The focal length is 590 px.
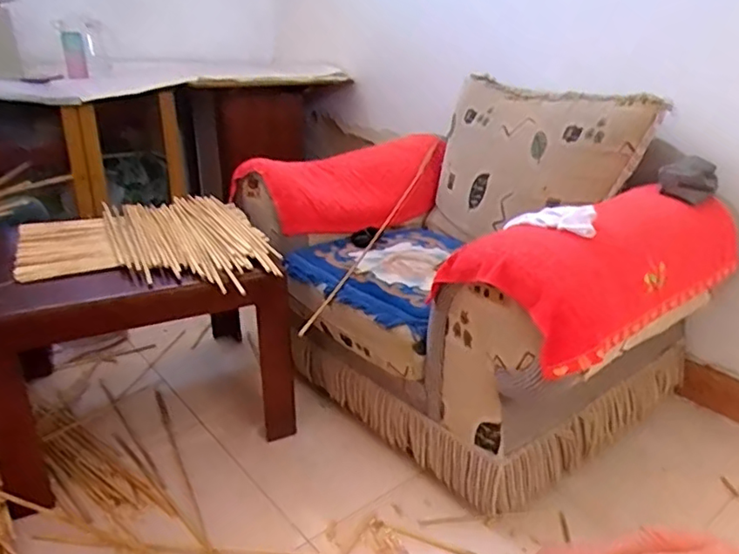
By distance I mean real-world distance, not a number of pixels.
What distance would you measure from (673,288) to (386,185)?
0.835m

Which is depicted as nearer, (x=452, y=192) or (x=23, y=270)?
(x=23, y=270)

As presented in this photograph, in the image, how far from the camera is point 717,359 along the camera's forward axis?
56.43 inches

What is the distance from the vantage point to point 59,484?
1363 millimetres

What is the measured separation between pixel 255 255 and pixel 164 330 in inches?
26.20

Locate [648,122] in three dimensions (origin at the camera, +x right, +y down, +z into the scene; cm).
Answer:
(62.6, -34.7, 128.9)

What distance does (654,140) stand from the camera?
1301 mm

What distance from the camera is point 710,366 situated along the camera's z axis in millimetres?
1450

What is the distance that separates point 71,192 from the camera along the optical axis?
190.6cm

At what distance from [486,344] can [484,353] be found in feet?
0.065

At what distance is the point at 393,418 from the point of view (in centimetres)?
131.8

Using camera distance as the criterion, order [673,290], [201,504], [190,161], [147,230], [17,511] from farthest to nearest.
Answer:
[190,161] > [201,504] > [147,230] > [17,511] > [673,290]

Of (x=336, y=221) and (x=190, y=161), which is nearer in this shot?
(x=336, y=221)

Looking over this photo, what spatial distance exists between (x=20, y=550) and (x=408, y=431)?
2.530 ft

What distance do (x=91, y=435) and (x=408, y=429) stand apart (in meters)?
0.797

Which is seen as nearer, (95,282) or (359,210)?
(95,282)

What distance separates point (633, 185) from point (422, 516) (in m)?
0.869

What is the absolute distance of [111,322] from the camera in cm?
124.0

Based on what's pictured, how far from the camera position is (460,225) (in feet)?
5.365

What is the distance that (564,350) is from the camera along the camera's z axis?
90.7cm

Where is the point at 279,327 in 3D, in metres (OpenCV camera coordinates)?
(-0.205, 0.117, 1.373)

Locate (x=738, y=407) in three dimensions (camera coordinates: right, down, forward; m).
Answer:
(0.910, 0.322, 1.403)

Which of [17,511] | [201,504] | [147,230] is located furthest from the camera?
[201,504]
